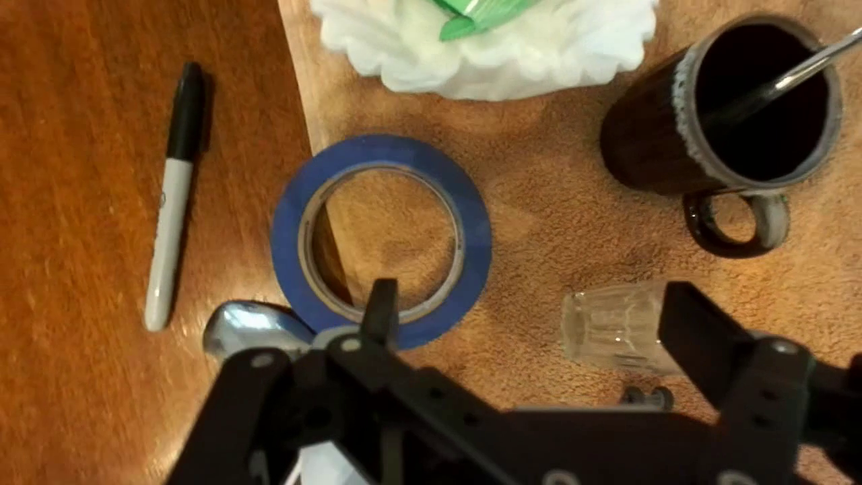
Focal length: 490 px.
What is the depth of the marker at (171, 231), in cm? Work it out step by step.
Real size ≈ 13.5 cm
Opposite edges: (158, 331), (195, 63)
Apparent size = sqrt((195 - 158)^2 + (331 - 63)^2) = 271 px
Depth = focal length * real size / apparent size = 490 * 13.5 / 271 = 24.4 cm
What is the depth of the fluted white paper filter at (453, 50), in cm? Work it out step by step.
Real size ≈ 14.2 cm
Opposite edges: (331, 50), (644, 50)
Apparent size = 644 - 331 = 313 px
Depth = focal length * real size / apparent size = 490 * 14.2 / 313 = 22.2 cm
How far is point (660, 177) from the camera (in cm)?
24.0
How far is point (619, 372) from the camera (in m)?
0.279
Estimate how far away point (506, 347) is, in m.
0.271
